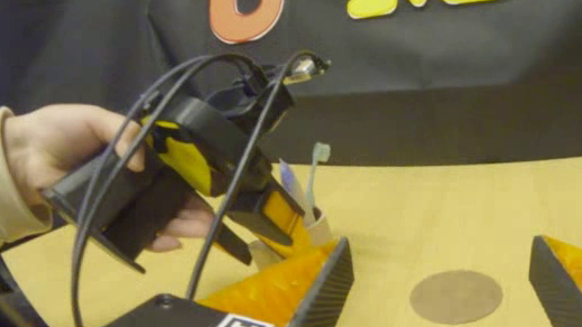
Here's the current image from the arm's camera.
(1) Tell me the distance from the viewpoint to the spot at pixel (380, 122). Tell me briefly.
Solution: Estimated at 702 mm.
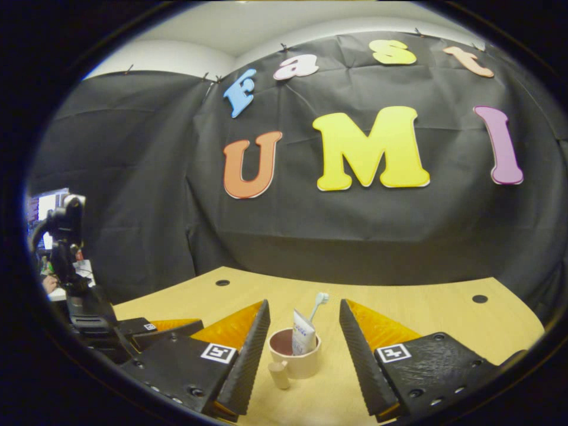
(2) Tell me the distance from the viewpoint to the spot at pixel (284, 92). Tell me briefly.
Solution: Estimated at 716 mm.
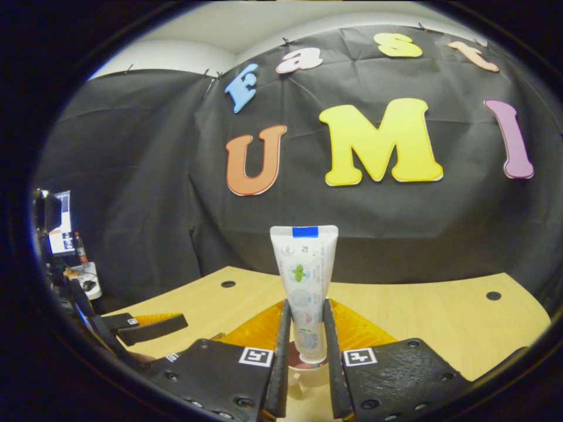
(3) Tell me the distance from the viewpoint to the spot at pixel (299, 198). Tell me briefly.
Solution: Estimated at 604 mm.
